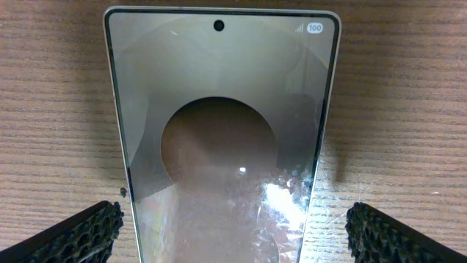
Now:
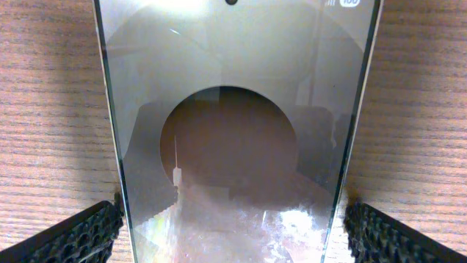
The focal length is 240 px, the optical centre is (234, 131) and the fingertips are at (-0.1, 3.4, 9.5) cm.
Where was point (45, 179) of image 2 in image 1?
[59, 176]
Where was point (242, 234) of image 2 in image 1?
[231, 221]
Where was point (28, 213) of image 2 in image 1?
[43, 207]
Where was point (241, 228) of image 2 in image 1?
[231, 216]
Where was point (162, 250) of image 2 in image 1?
[163, 237]
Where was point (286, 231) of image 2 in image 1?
[269, 217]
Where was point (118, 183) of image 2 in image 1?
[124, 179]
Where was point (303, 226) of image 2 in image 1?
[283, 213]
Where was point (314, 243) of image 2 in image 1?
[294, 228]
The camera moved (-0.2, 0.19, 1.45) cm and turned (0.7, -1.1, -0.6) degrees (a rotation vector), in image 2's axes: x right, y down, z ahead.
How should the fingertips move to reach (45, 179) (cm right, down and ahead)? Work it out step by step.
In image 1: (59, 176)
Lens distortion: small
Without the rotation = (59, 176) rotated by (-0.7, 1.1, 0.6) degrees = (65, 177)
Shift in x = 65 - 45 = 20 px
Pixels from centre = 65 - 234 = -169 px
Depth = (focal length * move right - pixels from centre * move ahead) / shift = (240 * (-0.2) - (-169) * 1.45) / 20 = (-48 - (-245.05)) / 20 = 197.05 / 20 = 9.9 cm
Right of the camera = (x - centre x) * depth / focal length = (45 - 234) * 9.9 / 240 = -7.8 cm
Down from the camera = (y - centre y) * depth / focal length = (179 - 131) * 9.9 / 240 = 2.0 cm
Offset = (right, down, depth) - fingertips = (-7.8, 2.0, 9.9) - (-0.1, 3.4, 9.5) = (-7.7, -1.4, 0.4) cm
Is that point where the fingertips would close? no
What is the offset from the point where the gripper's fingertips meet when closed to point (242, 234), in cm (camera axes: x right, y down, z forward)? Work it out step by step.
In image 1: (231, 221)
Lens distortion: small
Without the rotation = (231, 221) rotated by (-0.7, 1.1, 0.6) degrees = (235, 224)
Shift in y = 224 - 234 = -10 px
Pixels from centre = 224 - 131 = 93 px
Depth = (focal length * move down - pixels from centre * move ahead) / shift = (240 * 0.19 - 93 * 1.45) / (-10) = (45.6 - 134.85) / (-10) = -89.25 / (-10) = 8.9 cm
Right of the camera = (x - centre x) * depth / focal length = (242 - 234) * 8.9 / 240 = 0.3 cm
Down from the camera = (y - centre y) * depth / focal length = (234 - 131) * 8.9 / 240 = 3.8 cm
Offset = (right, down, depth) - fingertips = (0.3, 3.8, 8.9) - (-0.1, 3.4, 9.5) = (0.4, 0.4, -0.6) cm
Is that point where the fingertips would close? yes
